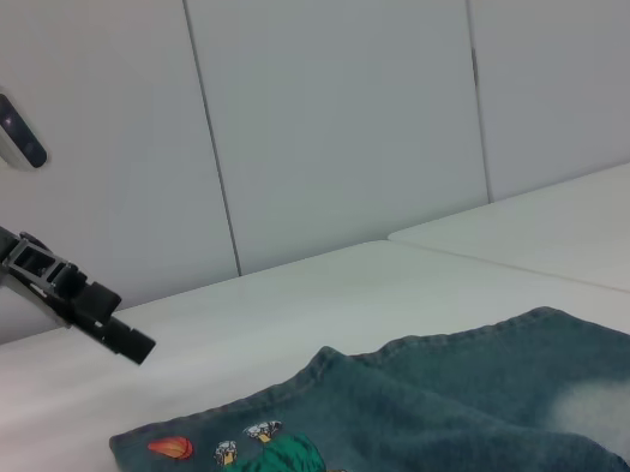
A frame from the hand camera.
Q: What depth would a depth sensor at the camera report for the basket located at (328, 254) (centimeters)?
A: No basket visible.
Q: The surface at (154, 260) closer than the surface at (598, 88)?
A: Yes.
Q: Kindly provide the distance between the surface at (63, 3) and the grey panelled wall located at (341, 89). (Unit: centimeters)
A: 35.1 cm.
